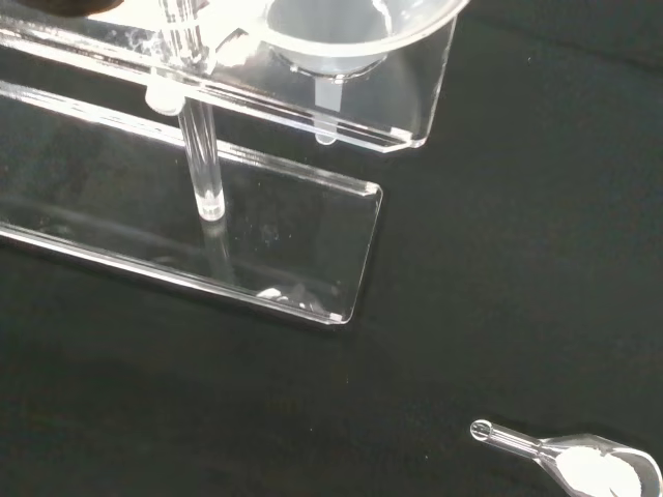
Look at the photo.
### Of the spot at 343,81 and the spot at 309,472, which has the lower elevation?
spot at 309,472

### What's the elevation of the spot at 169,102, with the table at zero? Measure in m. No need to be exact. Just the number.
0.15

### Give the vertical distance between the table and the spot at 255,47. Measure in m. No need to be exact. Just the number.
0.18

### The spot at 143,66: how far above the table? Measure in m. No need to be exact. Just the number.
0.18

